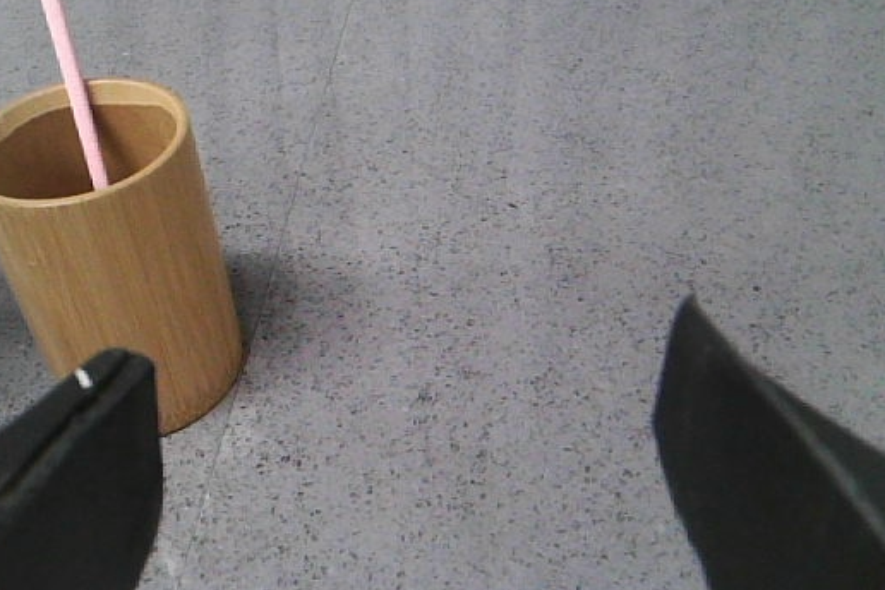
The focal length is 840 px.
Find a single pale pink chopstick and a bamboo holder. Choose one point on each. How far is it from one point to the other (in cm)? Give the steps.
Single pale pink chopstick: at (59, 23), depth ≈ 32.6 cm
Bamboo holder: at (107, 252), depth ≈ 29.7 cm
Gap across the image ≈ 9.0 cm
Depth gap = 32.6 − 29.7 = 2.9 cm
Distance = √(gap across the image² + depth gap²) = √(9.0² + 2.9²) = 9.5 cm
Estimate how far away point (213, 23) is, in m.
0.651
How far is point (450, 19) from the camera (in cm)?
63.1
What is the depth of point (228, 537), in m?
0.322
